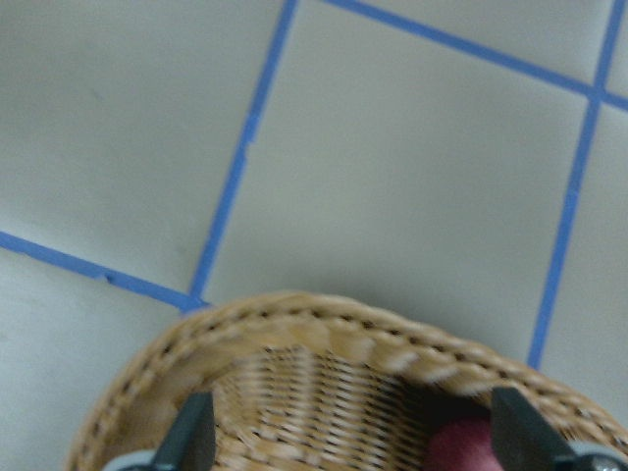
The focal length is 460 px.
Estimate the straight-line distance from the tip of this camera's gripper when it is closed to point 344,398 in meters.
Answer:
0.144

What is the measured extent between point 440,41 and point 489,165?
10.0 cm

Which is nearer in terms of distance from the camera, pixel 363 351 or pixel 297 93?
pixel 363 351

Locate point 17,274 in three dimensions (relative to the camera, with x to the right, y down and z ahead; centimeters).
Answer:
(-20.5, 2.7, 31.2)

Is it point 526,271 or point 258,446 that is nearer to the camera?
point 258,446

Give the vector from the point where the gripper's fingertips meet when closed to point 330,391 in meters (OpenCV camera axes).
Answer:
(-0.003, 0.043, 0.135)

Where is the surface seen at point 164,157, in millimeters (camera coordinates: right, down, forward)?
(-108, -55, 324)

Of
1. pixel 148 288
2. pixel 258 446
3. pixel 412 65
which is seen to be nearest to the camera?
pixel 258 446

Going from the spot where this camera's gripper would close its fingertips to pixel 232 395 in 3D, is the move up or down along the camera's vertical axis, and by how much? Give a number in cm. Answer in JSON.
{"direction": "down", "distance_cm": 4.4}

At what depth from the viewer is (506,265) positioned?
12.98 inches

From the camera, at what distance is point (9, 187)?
1.040ft

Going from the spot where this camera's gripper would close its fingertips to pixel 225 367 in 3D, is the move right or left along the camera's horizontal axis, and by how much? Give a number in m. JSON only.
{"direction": "left", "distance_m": 0.068}

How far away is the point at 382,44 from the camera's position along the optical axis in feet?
1.117

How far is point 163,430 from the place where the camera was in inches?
10.32

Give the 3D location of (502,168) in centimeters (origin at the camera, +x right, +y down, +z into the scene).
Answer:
(13.8, -5.0, 33.6)

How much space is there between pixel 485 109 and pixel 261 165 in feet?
0.562

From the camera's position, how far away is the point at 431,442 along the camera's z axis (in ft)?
0.961

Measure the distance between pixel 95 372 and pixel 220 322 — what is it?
0.375 ft

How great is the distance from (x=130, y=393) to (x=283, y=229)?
0.142 metres

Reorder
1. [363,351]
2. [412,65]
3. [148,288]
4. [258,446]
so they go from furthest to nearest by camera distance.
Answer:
[412,65] → [148,288] → [258,446] → [363,351]

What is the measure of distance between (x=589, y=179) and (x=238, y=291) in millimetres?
270

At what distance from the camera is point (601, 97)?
34.6cm

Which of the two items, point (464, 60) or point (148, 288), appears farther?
point (464, 60)

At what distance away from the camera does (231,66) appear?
333 mm

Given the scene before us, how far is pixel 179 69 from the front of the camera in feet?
1.085

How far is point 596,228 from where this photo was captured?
335 mm

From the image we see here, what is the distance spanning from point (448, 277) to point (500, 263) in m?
0.040
